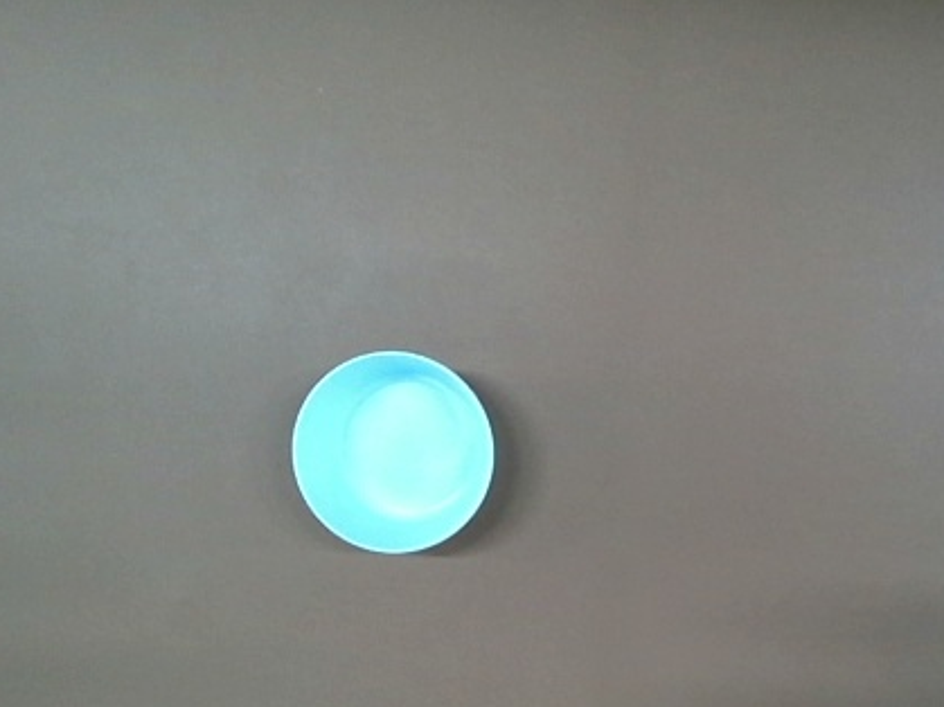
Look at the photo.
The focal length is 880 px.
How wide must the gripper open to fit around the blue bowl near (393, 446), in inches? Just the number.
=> 4.7
